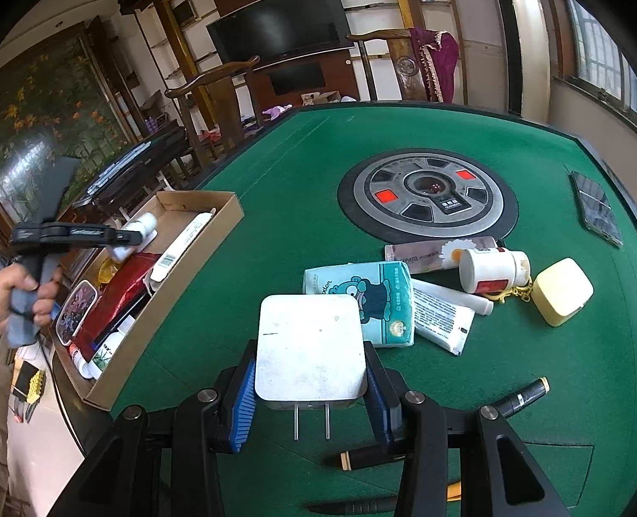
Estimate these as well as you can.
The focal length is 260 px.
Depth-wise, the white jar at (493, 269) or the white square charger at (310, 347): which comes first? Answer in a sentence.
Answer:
For the white jar at (493, 269) versus the white square charger at (310, 347), closer to the camera is the white square charger.
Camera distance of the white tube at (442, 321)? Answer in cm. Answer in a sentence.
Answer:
From where the picture was taken, the white tube at (442, 321) is about 16.9 centimetres away.
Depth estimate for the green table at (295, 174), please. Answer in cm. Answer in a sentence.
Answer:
The distance from the camera to the green table at (295, 174) comes out to 39.0 centimetres.
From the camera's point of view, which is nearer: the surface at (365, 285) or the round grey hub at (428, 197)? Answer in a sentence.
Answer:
Between the surface at (365, 285) and the round grey hub at (428, 197), the one closer to the camera is the surface at (365, 285).
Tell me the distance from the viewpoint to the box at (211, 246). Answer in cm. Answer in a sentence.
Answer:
The box at (211, 246) sits 29.2 centimetres from the camera.
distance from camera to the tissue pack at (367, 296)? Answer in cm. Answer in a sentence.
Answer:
The scene depth at the tissue pack at (367, 296) is 16.9 centimetres.
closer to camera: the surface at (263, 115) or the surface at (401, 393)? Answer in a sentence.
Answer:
Weighing the surface at (263, 115) against the surface at (401, 393) for camera distance, the nearer is the surface at (401, 393).
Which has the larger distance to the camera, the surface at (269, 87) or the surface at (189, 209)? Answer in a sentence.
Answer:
Of the surface at (269, 87) and the surface at (189, 209), the more distant from the viewpoint is the surface at (269, 87).
